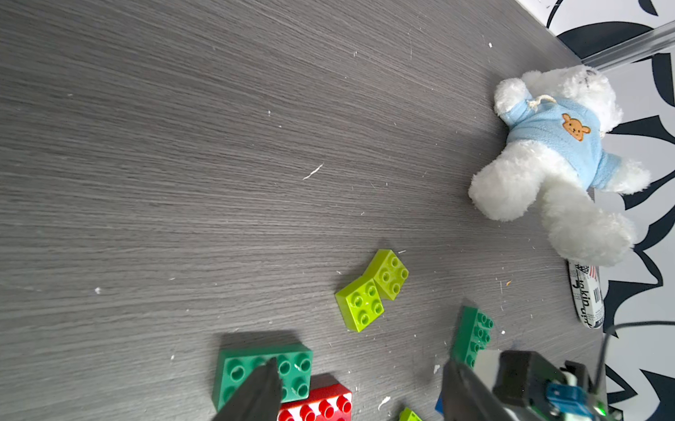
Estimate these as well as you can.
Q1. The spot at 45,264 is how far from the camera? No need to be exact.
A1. about 174 millimeters

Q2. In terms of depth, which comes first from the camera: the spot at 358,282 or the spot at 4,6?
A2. the spot at 4,6

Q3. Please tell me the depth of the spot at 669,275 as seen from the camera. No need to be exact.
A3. about 554 millimeters

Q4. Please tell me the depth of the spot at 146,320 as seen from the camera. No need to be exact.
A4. about 195 millimeters

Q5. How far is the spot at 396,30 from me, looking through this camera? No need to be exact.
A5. about 333 millimeters

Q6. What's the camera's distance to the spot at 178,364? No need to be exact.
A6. about 201 millimeters

